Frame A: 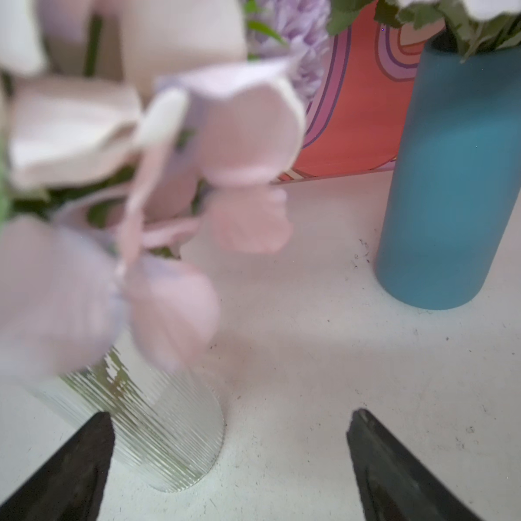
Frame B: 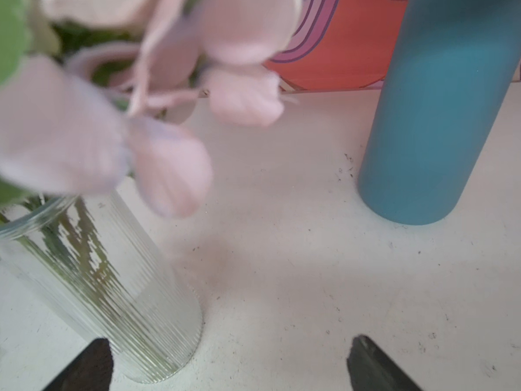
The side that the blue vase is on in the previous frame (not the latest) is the right.
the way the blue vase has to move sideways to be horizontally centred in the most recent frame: left.
